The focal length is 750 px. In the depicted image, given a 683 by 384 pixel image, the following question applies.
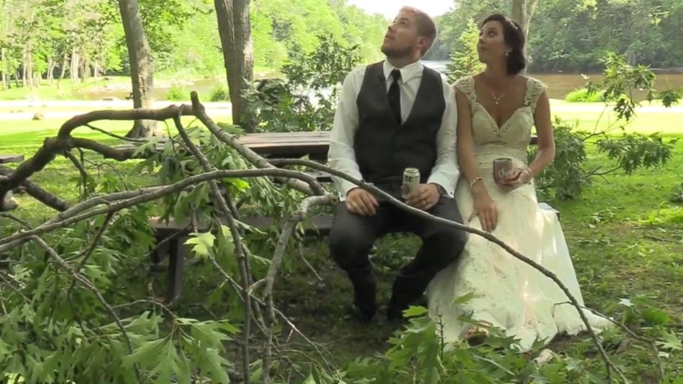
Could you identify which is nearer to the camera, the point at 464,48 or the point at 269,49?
the point at 464,48

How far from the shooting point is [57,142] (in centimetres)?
227

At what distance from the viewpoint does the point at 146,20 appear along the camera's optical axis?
14584mm

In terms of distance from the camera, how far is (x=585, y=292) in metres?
4.02

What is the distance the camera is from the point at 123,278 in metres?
4.07

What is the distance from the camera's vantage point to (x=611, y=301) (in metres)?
3.82

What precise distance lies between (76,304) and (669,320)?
2724 mm

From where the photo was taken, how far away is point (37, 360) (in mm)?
2118

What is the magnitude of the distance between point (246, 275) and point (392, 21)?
2434 mm

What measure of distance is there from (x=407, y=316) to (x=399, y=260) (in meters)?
2.75

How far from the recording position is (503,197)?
364cm

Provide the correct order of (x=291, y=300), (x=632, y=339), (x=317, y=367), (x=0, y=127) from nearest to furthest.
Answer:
1. (x=317, y=367)
2. (x=632, y=339)
3. (x=291, y=300)
4. (x=0, y=127)

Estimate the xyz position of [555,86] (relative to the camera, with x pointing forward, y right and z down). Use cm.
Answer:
(3246, 923, -455)

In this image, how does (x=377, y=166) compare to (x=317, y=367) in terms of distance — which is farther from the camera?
(x=377, y=166)

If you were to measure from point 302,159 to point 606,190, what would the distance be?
567 cm

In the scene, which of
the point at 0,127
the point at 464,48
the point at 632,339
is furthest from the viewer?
the point at 0,127

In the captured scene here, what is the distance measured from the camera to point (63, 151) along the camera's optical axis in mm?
2373

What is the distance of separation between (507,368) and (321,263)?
277 centimetres

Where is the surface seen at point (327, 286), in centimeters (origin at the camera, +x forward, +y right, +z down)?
(417, -8, 53)

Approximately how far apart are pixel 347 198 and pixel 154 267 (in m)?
1.44

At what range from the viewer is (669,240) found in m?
5.02

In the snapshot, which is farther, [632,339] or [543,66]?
[543,66]

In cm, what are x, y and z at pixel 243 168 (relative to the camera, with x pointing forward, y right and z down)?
(216, -28, -7)
